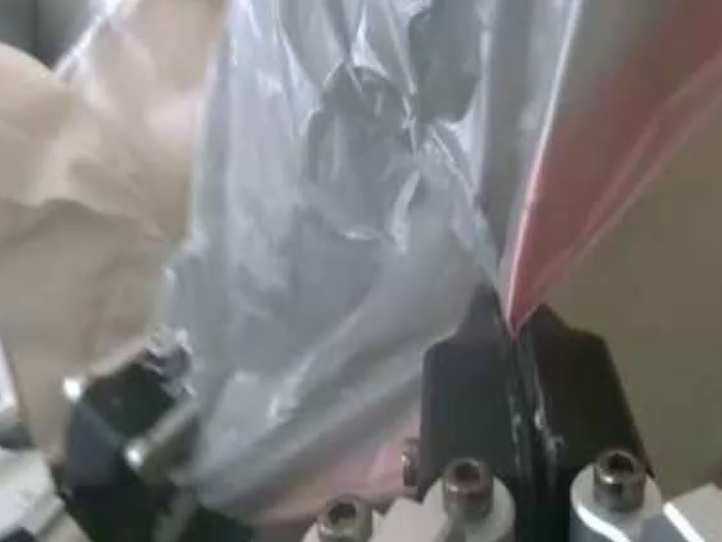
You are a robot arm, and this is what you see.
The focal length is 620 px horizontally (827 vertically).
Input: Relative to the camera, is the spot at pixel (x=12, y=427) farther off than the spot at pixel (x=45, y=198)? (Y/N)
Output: N.
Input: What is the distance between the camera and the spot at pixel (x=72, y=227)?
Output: ~484mm.
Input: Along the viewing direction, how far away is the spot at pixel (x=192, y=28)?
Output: ~638mm.
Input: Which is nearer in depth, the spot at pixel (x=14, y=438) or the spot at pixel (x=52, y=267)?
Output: The spot at pixel (x=14, y=438).
